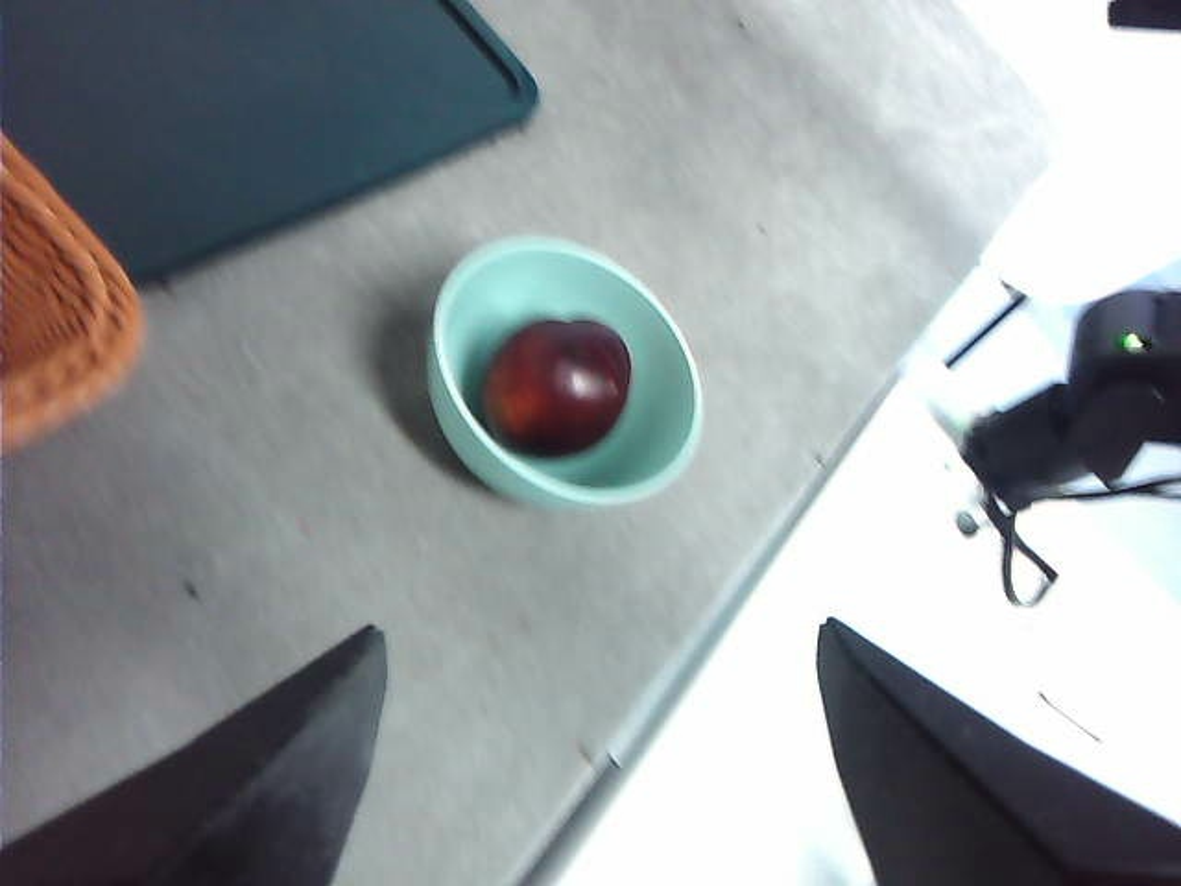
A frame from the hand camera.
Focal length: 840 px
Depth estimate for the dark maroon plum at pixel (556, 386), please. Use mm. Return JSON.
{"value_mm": 336}
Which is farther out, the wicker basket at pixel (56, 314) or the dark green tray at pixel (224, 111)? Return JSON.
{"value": "dark green tray"}
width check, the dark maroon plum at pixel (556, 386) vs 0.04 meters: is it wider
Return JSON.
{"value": true}
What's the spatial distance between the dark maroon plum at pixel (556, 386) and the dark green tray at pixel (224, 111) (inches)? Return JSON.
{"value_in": 7.6}
